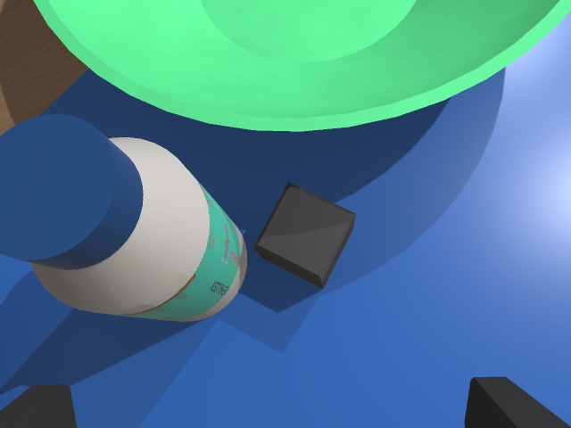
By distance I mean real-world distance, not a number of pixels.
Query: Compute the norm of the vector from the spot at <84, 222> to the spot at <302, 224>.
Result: approx. 0.080 m
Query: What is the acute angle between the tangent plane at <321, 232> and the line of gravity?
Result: approx. 90°
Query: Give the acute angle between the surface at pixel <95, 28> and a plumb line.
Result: approx. 41°
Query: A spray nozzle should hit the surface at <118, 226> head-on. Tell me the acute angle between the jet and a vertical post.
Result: approx. 90°
